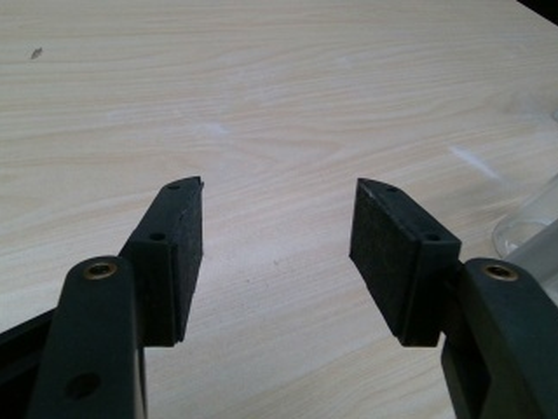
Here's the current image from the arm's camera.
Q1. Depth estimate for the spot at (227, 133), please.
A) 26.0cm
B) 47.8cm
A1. A

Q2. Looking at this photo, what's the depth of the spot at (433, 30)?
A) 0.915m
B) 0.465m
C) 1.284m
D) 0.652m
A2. B

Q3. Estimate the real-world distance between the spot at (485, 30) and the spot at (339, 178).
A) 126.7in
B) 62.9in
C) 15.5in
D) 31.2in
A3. C

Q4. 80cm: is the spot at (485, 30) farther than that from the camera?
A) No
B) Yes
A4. A

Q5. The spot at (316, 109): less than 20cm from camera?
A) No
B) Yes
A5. A

